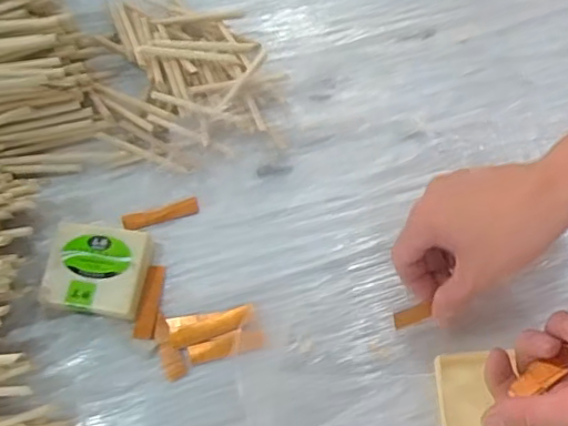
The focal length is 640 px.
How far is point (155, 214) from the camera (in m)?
0.526
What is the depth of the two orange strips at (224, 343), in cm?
49.7
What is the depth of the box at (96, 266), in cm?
50.6
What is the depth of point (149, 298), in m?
0.505
